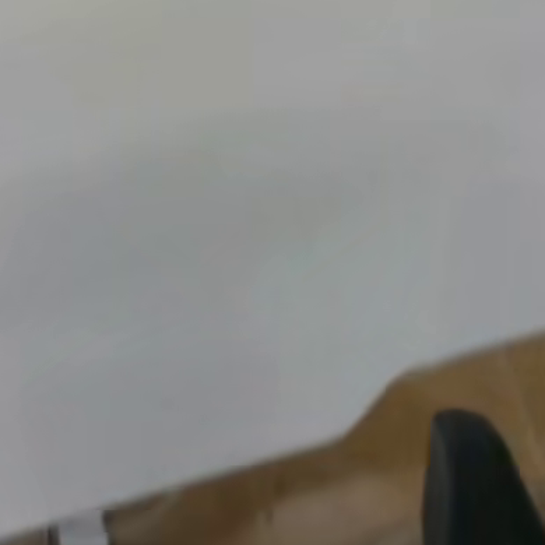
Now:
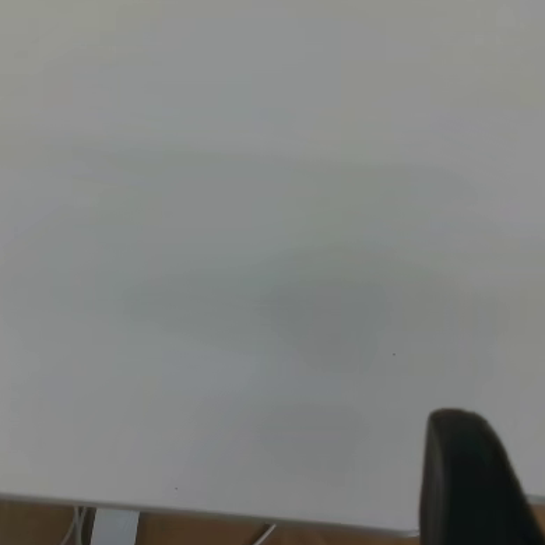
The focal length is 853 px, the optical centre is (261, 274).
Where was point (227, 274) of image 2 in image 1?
[61, 236]
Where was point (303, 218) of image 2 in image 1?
[121, 147]
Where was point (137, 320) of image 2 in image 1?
out of view
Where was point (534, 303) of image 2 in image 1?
[378, 159]
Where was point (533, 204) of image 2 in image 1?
[348, 52]
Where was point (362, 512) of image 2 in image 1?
[276, 430]
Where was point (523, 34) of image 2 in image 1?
out of view
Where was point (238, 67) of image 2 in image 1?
out of view
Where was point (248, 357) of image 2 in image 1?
[113, 316]
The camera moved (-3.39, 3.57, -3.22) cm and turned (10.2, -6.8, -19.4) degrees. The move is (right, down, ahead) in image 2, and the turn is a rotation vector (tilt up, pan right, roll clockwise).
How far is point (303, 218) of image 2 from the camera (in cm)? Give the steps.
Same point in image 1: (121, 147)
Lens distortion: small
With the camera's turn undone = (121, 147) rotated by (-10.2, 6.8, 19.4) degrees = (247, 276)
Shift in y = 276 - 218 = 58 px
Pixels from centre = 276 - 274 = 2 px
Depth = (focal length × move down - pixels from centre × move ahead) / shift = (853 × 3.57 - 2 × (-3.22)) / 58 = (3045.21 - (-6.44)) / 58 = 3051.65 / 58 = 52.6 cm
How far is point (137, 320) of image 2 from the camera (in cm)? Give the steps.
Same point in image 1: out of view, so can't triangulate
Estimated depth ≈ 49.2 cm
